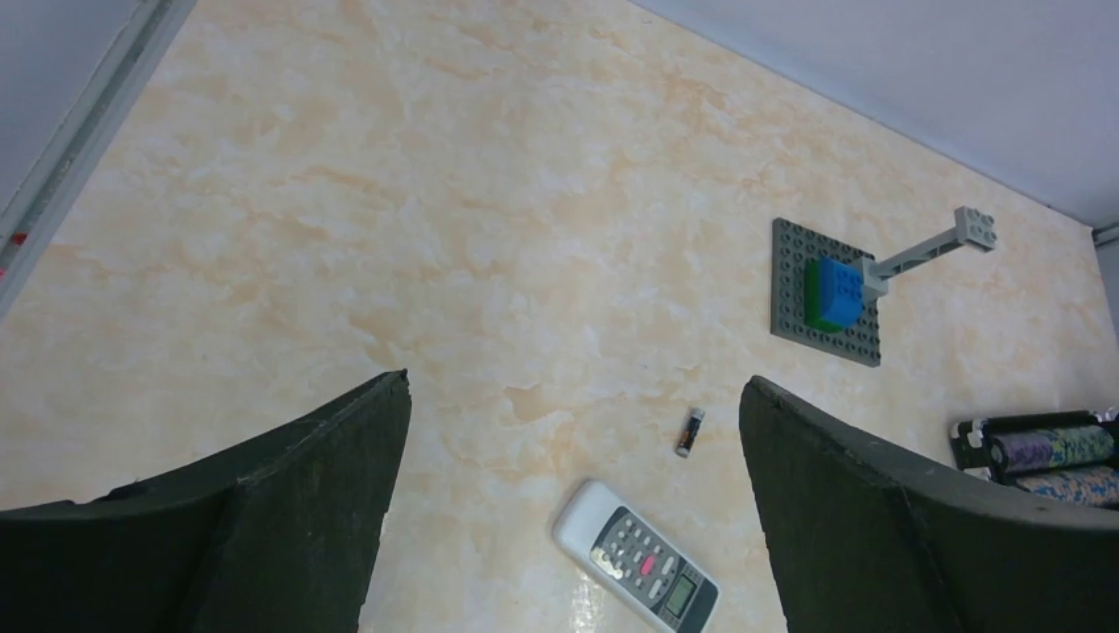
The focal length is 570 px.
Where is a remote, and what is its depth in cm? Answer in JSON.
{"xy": [631, 559], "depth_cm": 40.4}
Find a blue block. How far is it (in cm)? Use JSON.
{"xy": [841, 277], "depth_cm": 52.8}
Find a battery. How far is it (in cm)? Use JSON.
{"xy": [689, 434], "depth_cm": 46.5}
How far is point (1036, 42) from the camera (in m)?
0.61
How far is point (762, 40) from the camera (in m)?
0.66
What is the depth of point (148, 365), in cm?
35.0
